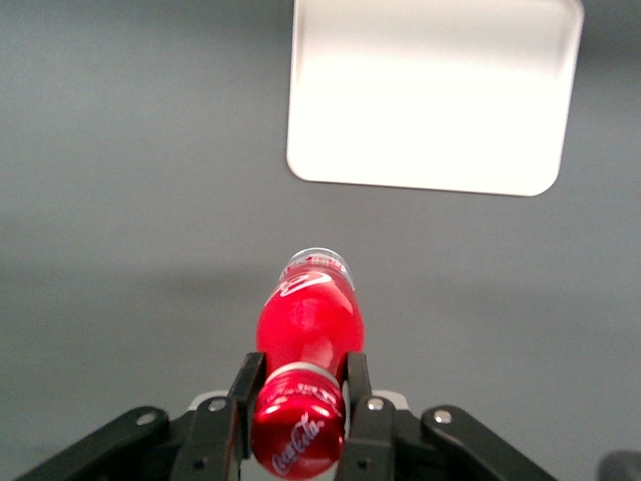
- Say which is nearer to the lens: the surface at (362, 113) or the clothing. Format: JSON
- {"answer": null}
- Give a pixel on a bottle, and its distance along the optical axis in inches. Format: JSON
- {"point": [308, 326], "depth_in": 6}
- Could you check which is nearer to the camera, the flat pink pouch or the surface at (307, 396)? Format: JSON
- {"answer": null}
